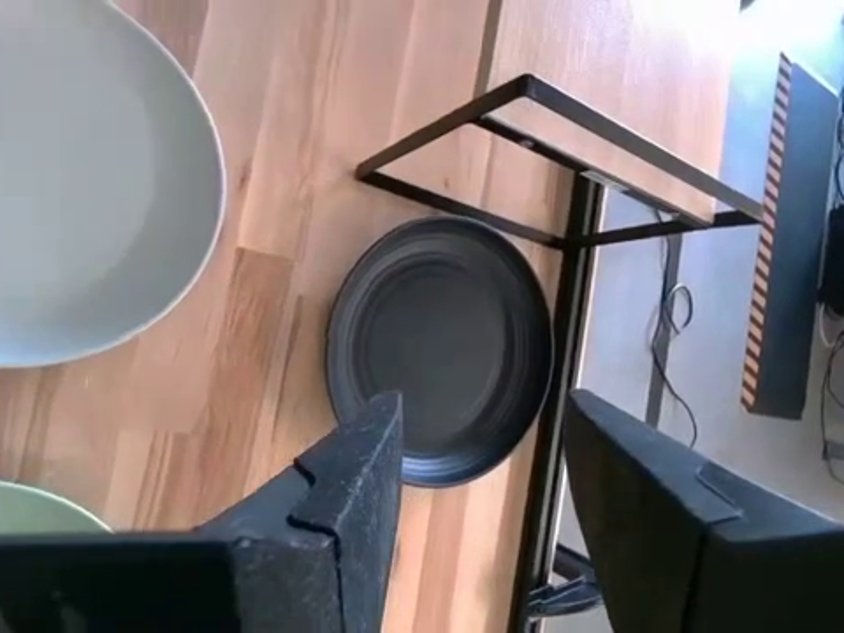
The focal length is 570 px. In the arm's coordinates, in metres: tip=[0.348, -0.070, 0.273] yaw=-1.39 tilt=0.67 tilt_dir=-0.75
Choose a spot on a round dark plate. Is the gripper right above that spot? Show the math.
Round dark plate: at (438, 326)
Where the gripper would land: (208, 355)
Error right in the picture ≈ 0.165 m
Error up in the picture ≈ 0.019 m
Picture right, in the arm's axes = (cos(yaw), sin(yaw)) = (cos(-1.39), sin(-1.39)) = (0.180, -0.984)
Picture up, in the arm's axes = (-sin(yaw), cos(yaw)) = (0.984, 0.180)
Move = error right * picture right + error up * picture up = 0.165 * (0.180, -0.984) + 0.019 * (0.984, 0.180) = (0.048, -0.159) m
Goal = tip + move = (0.348, -0.070) + (0.048, -0.159) = (0.396, -0.229) m
Distance to move = sqrt(0.048^2 + (-0.159)^2) = 0.166 m
Lined up (within 0.02 m)? 0.166 >= 0.02, so no
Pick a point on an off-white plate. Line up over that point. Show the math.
Off-white plate: at (44, 185)
Where the gripper would land: (208, 355)
Error right in the picture ≈ -0.086 m
Error up in the picture ≈ 0.093 m
Picture right, in the arm's axes = (cos(yaw), sin(yaw)) = (cos(-1.39), sin(-1.39)) = (0.180, -0.984)
Picture up, in the arm's axes = (-sin(yaw), cos(yaw)) = (0.984, 0.180)
Move = error right * picture right + error up * picture up = -0.086 * (0.180, -0.984) + 0.093 * (0.984, 0.180) = (0.076, 0.101) m
Goal = tip + move = (0.348, -0.070) + (0.076, 0.101) = (0.424, 0.031) m
Distance to move = sqrt(0.076^2 + 0.101^2) = 0.126 m
Lined up to begin with (within 0.02 m)? 0.126 >= 0.02, so no
